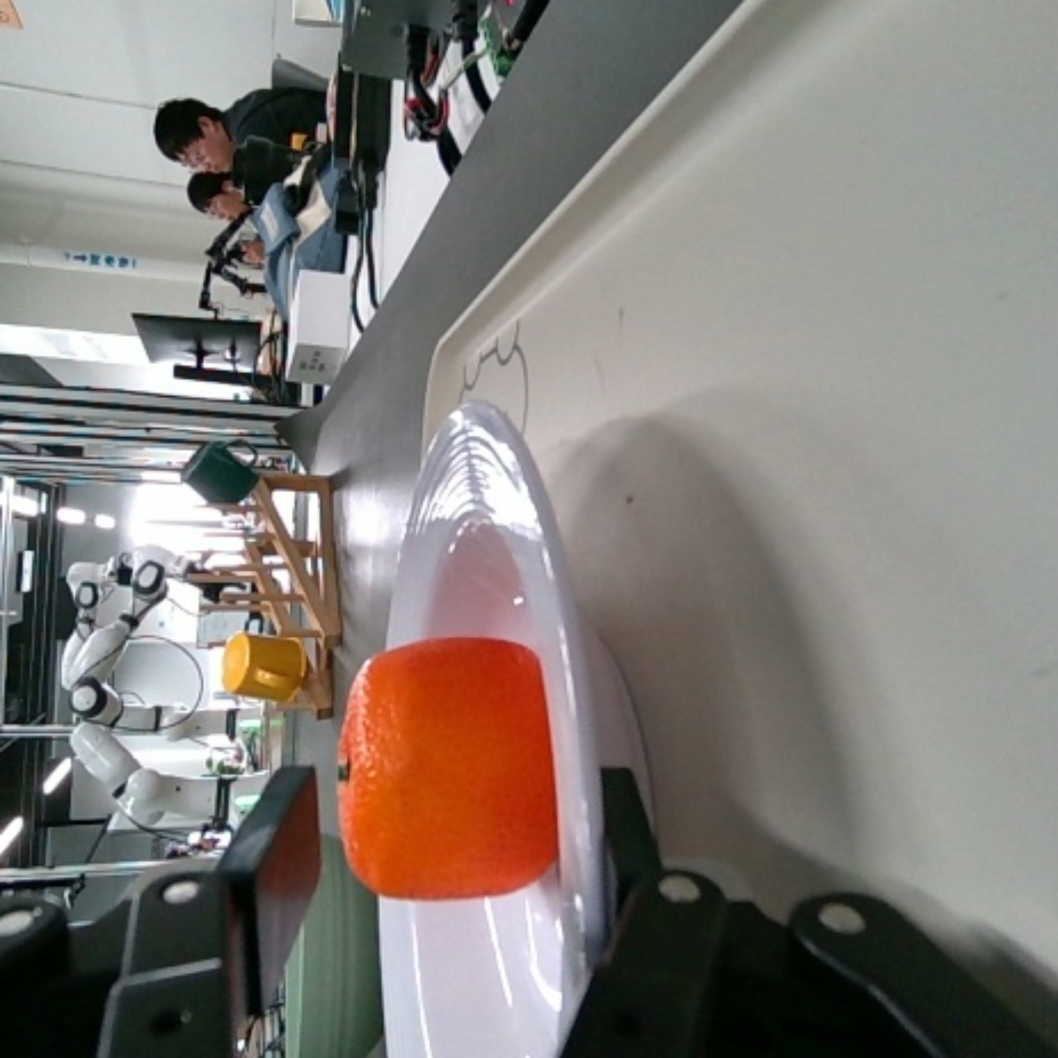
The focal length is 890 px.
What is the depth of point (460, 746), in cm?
20.8
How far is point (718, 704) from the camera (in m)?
0.17
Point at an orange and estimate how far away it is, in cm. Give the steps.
Location: (446, 766)
Edge pixels: (439, 637), (452, 900)
Span in the image = √((452 − 439)² + (900 − 637)²) = 263 px
True span ≈ 6.4 cm
Distance = focal length × true span / span in the image = 890 × 6.4 / 263 = 21.7 cm
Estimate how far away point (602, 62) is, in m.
0.26
